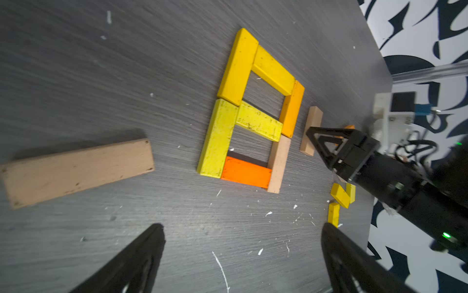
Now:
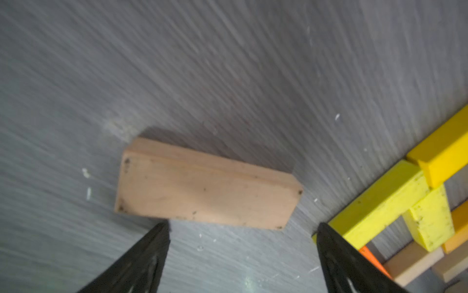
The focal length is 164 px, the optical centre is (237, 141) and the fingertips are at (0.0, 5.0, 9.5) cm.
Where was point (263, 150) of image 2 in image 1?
[114, 132]
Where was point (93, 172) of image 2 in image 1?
out of view
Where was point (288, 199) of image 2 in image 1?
[141, 148]
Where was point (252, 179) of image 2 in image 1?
[105, 147]
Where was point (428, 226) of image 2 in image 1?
[258, 126]
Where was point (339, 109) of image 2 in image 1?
[149, 90]
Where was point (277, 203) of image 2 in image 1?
[135, 154]
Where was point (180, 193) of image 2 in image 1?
[58, 176]
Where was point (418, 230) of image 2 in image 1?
[256, 132]
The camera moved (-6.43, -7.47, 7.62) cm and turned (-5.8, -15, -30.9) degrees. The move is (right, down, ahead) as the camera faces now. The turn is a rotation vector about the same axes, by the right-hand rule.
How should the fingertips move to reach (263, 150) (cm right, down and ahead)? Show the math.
Match in image 1: (114, 132)
Lens distortion: small
With the camera's turn undone = (114, 132) rotated by (5.8, 15, 30.9) degrees = (190, 73)
Parallax in y = 73 - 150 = -77 px
Pixels from centre = 73 - 141 = -68 px
Depth = (focal length * move down - pixels from centre * move ahead) / parallax = (164 * (-7.47) - (-68) * 7.62) / (-77) = (-1225.08 - (-518.16)) / (-77) = -706.92 / (-77) = 9.2 cm
Right of the camera = (x - centre x) * depth / focal length = (263 - 237) * 9.2 / 164 = 1.5 cm
Down from the camera = (y - centre y) * depth / focal length = (150 - 141) * 9.2 / 164 = 0.5 cm
Offset = (right, down, depth) - fingertips = (1.5, 0.5, 9.2) - (0.0, 5.0, 9.5) = (1.5, -4.5, -0.3) cm
Would the fingertips close on that exact spot? no
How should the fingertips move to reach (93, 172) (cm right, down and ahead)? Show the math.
Match in image 1: out of view, so can't triangulate
Estimated depth ~ 7.7 cm
Right of the camera = (x - centre x) * depth / focal length = (93 - 237) * 7.7 / 164 = -6.8 cm
Down from the camera = (y - centre y) * depth / focal length = (172 - 141) * 7.7 / 164 = 1.5 cm
Offset = (right, down, depth) - fingertips = (-6.8, 1.5, 7.7) - (0.0, 5.0, 9.5) = (-6.8, -3.5, -1.8) cm
Would the fingertips close on that exact spot? no
